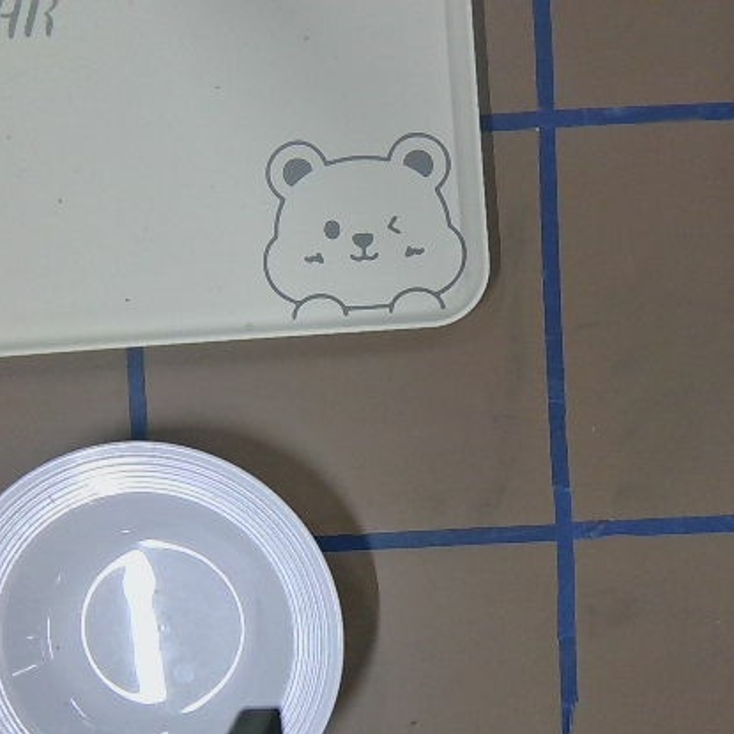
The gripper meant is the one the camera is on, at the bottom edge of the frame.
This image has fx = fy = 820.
**Is the plate located at (x=140, y=596) located on the left relative to the gripper in this image? Reply YES or NO.**
YES

**How much does the wrist need to advance for the fingertips to be even with the plate located at (x=140, y=596) in millimeters?**
311 mm

